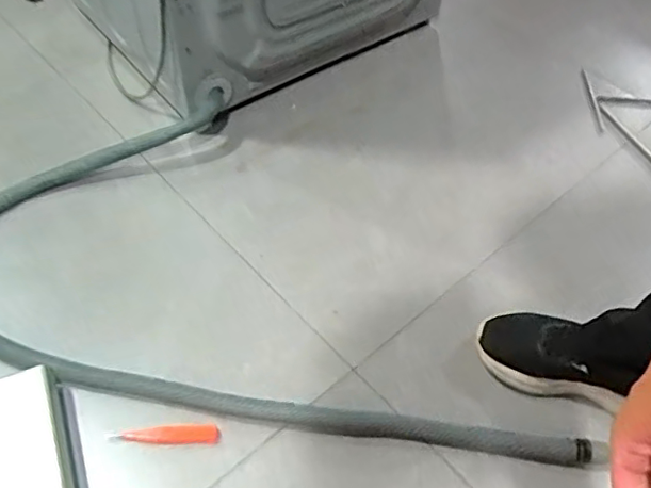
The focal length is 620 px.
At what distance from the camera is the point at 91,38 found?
1223 millimetres

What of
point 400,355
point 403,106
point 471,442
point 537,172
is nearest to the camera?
point 471,442

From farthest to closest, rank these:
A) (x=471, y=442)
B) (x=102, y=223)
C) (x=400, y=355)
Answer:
(x=102, y=223) → (x=400, y=355) → (x=471, y=442)

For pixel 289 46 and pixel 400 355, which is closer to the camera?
pixel 400 355

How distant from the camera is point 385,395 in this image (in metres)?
0.77

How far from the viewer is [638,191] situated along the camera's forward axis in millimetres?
965

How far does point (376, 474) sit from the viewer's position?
0.71 meters

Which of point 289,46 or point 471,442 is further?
point 289,46

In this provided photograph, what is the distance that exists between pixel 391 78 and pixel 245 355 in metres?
0.66

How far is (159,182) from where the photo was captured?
3.219ft

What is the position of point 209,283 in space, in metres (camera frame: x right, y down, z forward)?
(-0.161, 0.055, 0.868)

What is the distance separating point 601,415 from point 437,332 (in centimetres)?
22.3

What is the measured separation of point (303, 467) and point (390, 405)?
0.13 meters

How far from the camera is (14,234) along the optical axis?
2.978 ft

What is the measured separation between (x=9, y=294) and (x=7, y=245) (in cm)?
9.6

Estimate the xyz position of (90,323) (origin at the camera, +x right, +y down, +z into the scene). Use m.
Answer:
(-0.302, 0.102, 0.812)

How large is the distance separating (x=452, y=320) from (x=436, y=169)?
31.5 cm

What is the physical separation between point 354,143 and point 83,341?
1.810 feet

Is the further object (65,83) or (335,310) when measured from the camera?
(65,83)

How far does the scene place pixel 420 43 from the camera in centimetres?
124.9

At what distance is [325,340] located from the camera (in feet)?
2.70

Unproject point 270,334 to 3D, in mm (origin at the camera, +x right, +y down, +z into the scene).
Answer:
(-73, 119, 822)

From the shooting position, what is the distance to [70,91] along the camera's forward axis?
1.11 meters
